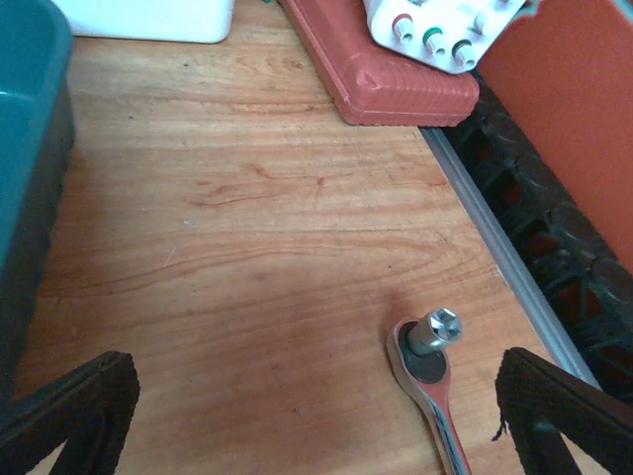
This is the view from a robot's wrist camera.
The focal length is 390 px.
Q: Quick one: depth of the spot at (511,403)? Report lengths in cm.
A: 8.9
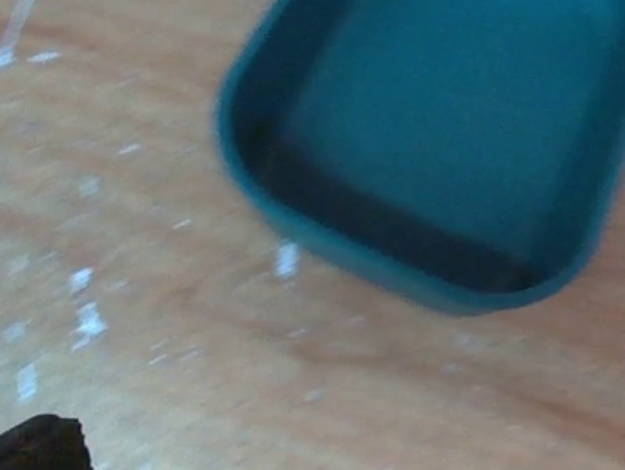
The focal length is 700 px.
Q: Quick one: depth of the spot at (499,288)? Report lengths in cm.
A: 31.8
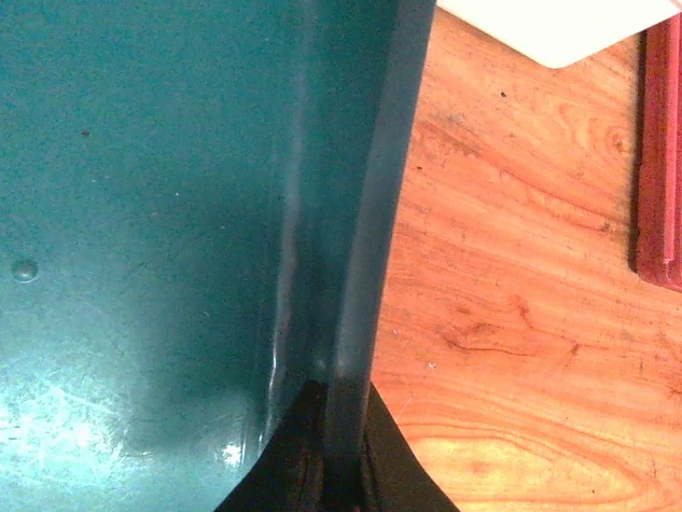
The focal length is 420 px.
Q: Quick one: depth of the spot at (565,439)? Report lengths in cm.
A: 20.5
